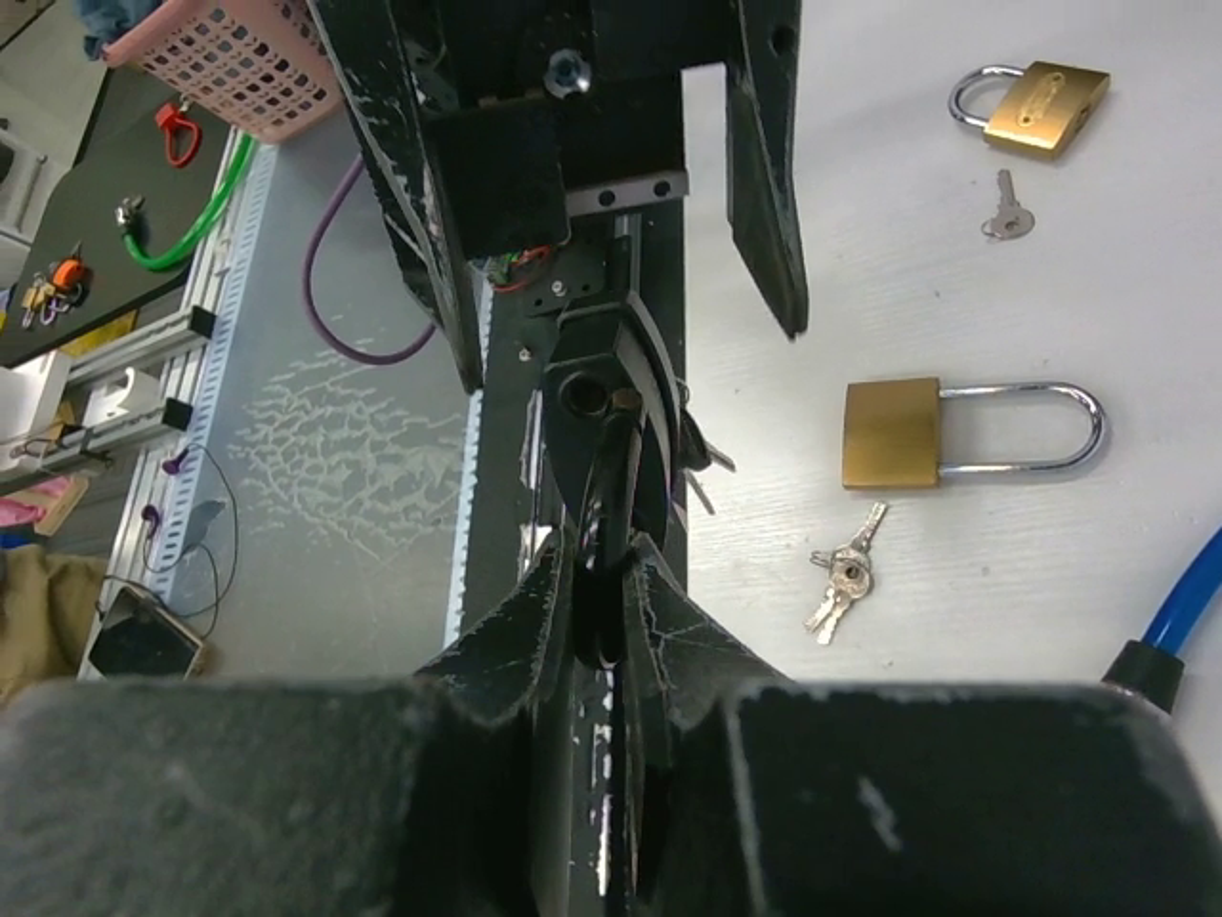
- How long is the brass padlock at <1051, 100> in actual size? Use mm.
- 74mm.
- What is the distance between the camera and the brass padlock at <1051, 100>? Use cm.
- 38.1cm.
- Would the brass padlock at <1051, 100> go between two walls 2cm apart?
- No.
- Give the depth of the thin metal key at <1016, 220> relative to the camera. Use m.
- 0.385m.
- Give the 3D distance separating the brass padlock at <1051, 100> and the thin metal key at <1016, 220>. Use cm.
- 6.3cm.
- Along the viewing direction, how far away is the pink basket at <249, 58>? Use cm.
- 72.1cm.
